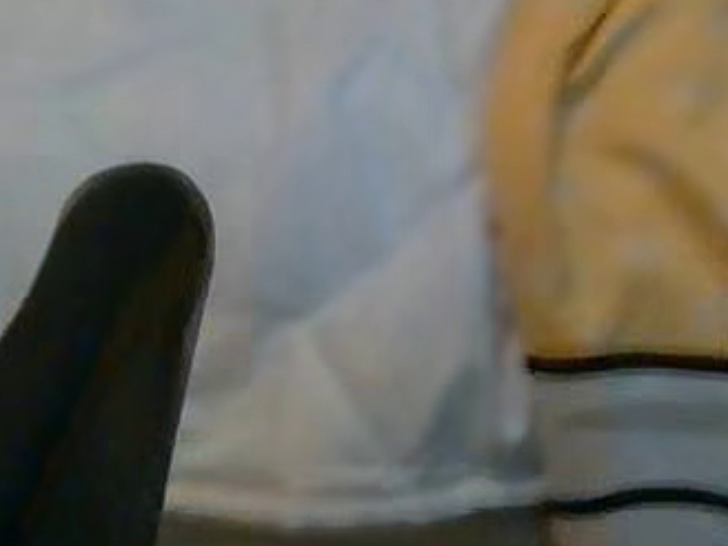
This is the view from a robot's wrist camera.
- Report the depth value at the spot at pixel (167,447). (Unit: cm)
- about 9.3cm
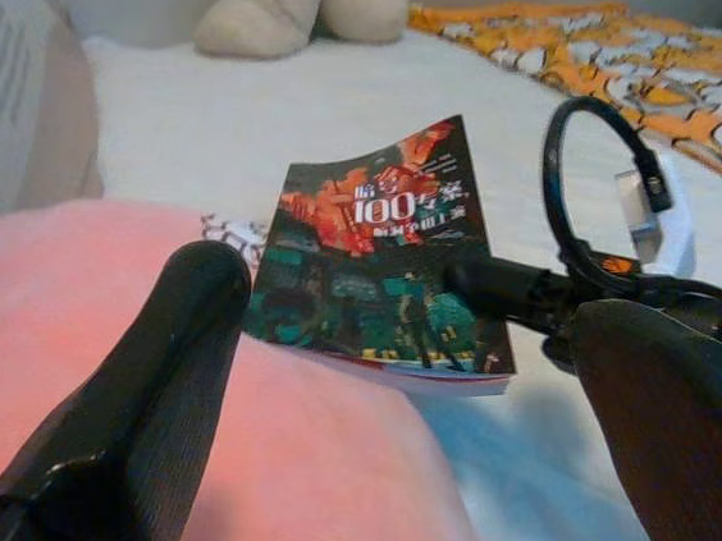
- Report the depth value at the plush toy near (288,1). (Unit: cm)
- about 101.9cm
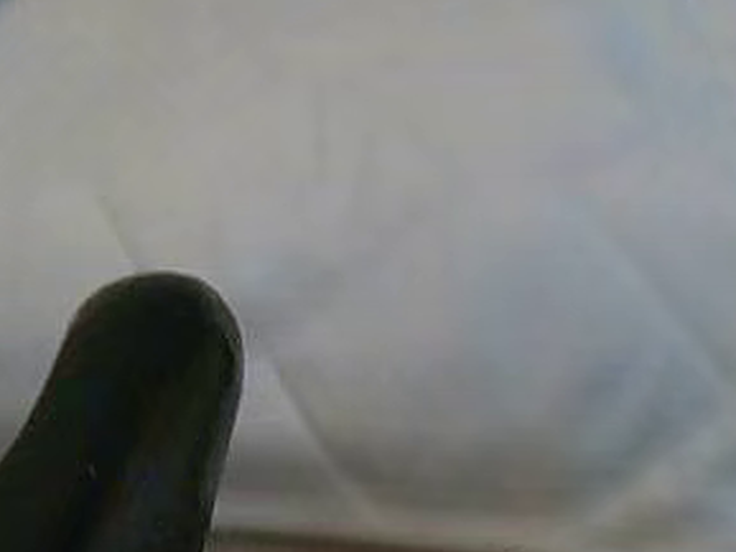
- Report the depth value at the spot at pixel (709,118). (Unit: cm)
- about 34.4cm
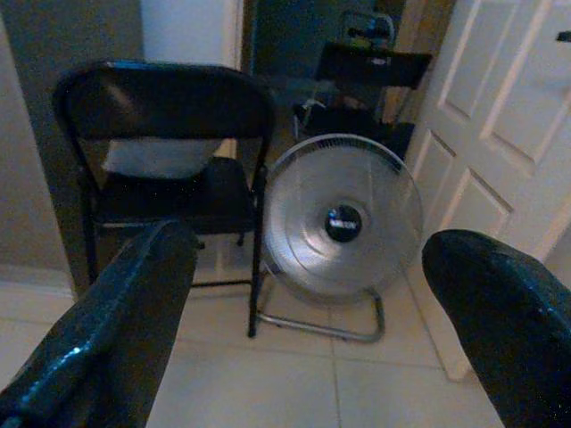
- Report the depth value at the floor fan near (340,219). (Unit: cm)
- about 85.2cm
